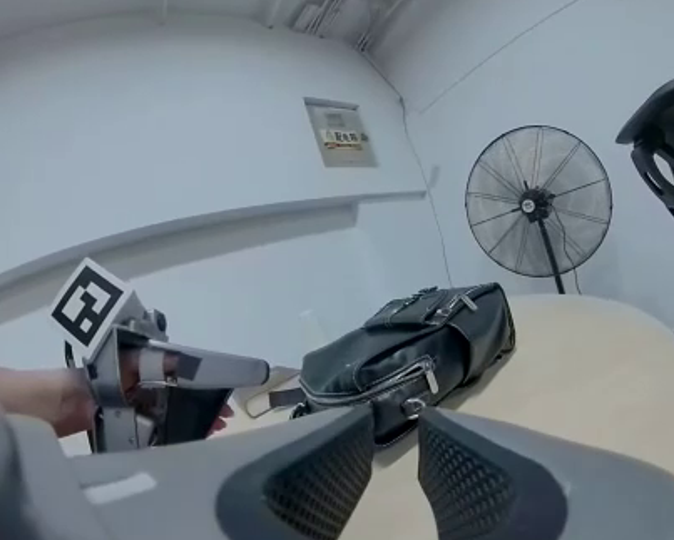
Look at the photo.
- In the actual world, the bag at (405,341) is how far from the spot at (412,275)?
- approx 140.0 cm
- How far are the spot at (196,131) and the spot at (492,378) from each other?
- About 152.9 cm apart.
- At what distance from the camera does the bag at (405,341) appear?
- The camera is 28.1 cm from the bag at (405,341).
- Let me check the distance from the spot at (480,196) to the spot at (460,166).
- Close to 46.5 cm.
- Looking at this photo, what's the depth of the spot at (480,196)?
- Close to 121.4 cm.
